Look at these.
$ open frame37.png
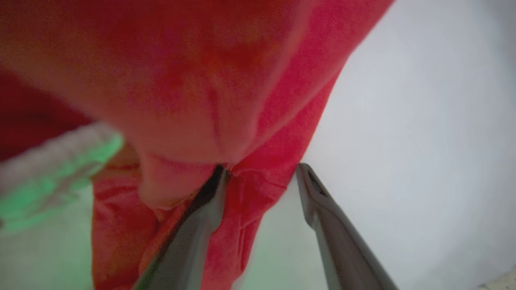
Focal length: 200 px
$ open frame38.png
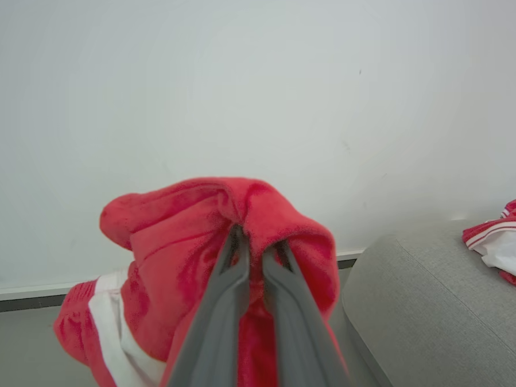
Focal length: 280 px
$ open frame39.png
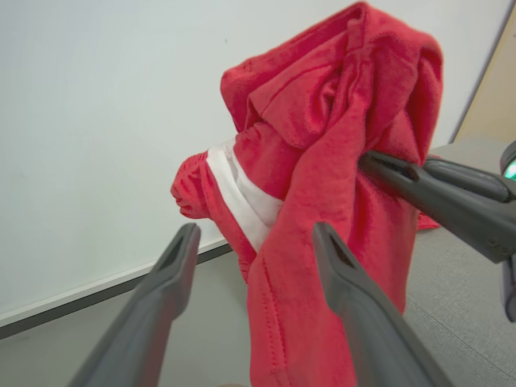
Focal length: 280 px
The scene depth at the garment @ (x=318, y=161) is 126 mm.
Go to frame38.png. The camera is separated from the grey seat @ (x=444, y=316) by 442 mm.
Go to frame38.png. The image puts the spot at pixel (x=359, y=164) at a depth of 752 mm.
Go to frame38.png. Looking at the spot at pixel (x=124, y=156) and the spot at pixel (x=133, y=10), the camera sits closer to the spot at pixel (x=133, y=10).
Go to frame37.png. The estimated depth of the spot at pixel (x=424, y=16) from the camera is 91 mm.
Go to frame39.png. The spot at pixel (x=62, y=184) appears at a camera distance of 527 mm.
